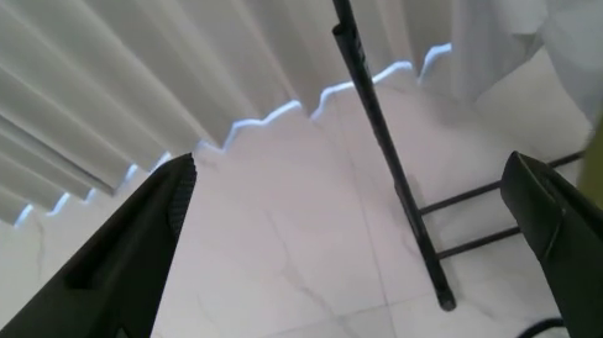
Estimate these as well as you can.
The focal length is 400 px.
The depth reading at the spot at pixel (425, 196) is 1.19 m.
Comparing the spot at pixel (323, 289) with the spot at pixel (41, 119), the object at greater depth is the spot at pixel (41, 119).
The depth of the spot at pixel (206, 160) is 1.63 m.
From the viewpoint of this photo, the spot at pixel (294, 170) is 1.44 m away.
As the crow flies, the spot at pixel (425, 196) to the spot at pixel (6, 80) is 1.32 m.
